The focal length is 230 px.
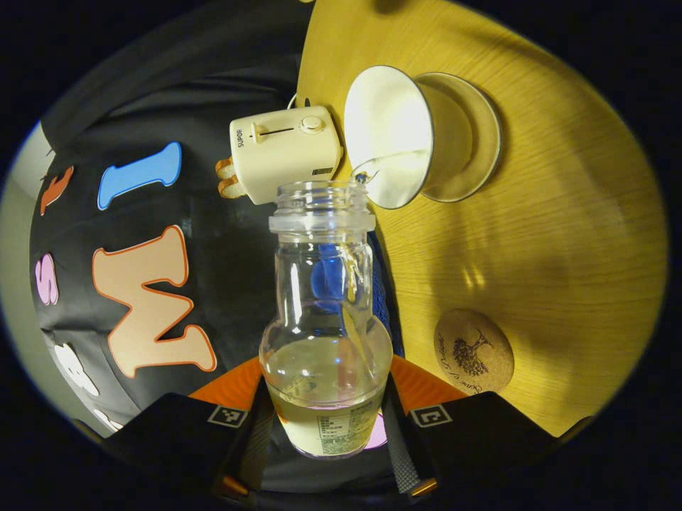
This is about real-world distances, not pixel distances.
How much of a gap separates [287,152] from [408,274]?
0.23 metres

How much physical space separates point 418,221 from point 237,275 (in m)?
0.37

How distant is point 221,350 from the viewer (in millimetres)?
400

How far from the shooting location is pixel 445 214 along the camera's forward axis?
16.8 cm

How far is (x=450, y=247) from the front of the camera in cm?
16.9

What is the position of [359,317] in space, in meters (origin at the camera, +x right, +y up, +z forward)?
(0.008, -0.029, 0.091)

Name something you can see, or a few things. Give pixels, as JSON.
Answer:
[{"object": "white teacup", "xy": [398, 138]}, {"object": "glass water bottle", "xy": [326, 319]}, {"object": "cork coaster", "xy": [473, 351]}]

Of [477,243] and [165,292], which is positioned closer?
[477,243]

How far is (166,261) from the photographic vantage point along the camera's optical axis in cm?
37.4

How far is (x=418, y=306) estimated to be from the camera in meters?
0.23

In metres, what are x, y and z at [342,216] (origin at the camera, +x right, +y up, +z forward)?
(0.000, 0.016, 0.083)

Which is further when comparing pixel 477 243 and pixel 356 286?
pixel 477 243

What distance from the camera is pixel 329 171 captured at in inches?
12.55

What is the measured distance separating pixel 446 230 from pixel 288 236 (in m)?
0.14

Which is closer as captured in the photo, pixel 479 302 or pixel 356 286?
pixel 356 286

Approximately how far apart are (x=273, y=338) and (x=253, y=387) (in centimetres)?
3.4

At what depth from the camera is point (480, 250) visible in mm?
139

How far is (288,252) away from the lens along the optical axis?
0.09 meters
